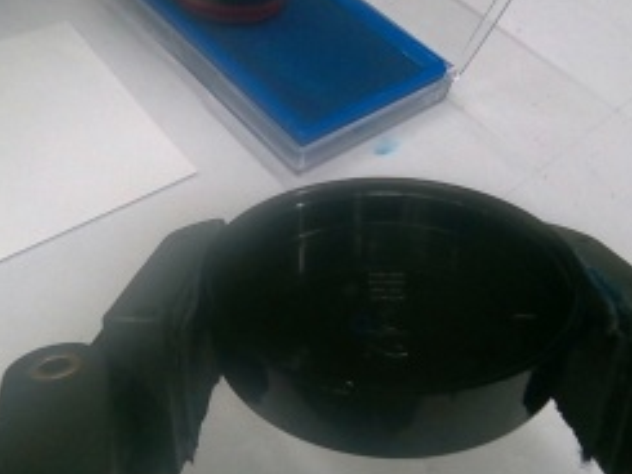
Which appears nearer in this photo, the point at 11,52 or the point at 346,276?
the point at 346,276

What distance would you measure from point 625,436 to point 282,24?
21.2cm

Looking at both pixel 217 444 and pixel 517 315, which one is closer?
pixel 517 315

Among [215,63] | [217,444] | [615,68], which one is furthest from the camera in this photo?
[615,68]

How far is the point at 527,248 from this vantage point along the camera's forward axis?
0.097 m

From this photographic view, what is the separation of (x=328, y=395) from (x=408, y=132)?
179 mm

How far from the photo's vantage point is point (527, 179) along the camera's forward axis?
225 mm

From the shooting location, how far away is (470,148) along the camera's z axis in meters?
0.232

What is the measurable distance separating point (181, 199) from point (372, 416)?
140mm

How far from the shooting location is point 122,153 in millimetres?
203

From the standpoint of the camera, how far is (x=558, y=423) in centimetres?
16.2

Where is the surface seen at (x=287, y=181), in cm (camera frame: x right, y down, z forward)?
(-1.0, -2.0, 20.6)

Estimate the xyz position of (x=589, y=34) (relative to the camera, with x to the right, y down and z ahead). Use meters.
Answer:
(0.149, -0.110, 0.302)

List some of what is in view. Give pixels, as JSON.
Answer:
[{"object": "round black cap", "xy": [390, 307]}]

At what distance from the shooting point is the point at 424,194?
111mm

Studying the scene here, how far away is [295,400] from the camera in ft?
0.237

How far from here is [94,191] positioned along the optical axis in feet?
0.628

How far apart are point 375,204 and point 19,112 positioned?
0.525ft
